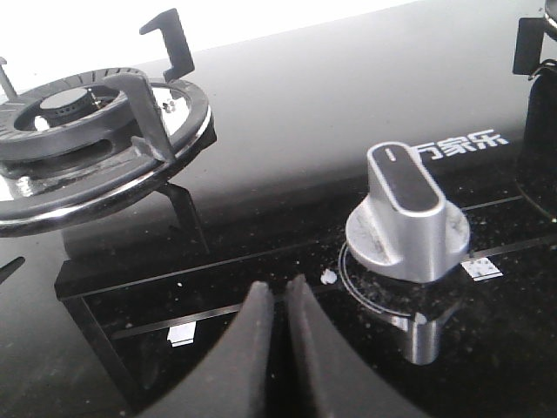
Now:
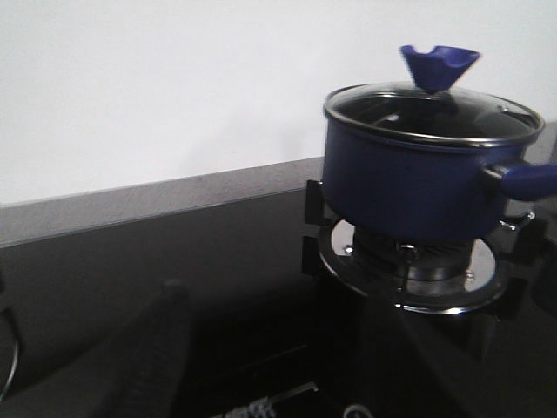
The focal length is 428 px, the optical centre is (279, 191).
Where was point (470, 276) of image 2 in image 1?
out of view
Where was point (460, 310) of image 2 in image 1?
out of view
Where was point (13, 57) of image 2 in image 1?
out of view
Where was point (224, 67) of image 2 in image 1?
out of view
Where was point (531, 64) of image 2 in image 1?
out of view
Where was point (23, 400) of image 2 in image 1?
on the gripper
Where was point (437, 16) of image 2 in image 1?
out of view
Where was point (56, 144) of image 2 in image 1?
out of view
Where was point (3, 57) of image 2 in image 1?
out of view
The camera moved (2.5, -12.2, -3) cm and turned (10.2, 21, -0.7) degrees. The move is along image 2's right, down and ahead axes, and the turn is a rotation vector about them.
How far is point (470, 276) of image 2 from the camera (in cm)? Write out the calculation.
Same point in image 1: out of view, so can't triangulate
Depth by eye ≈ 37.3 cm
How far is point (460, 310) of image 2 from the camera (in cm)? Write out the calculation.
Same point in image 1: out of view, so can't triangulate
Depth by eye ≈ 34.8 cm
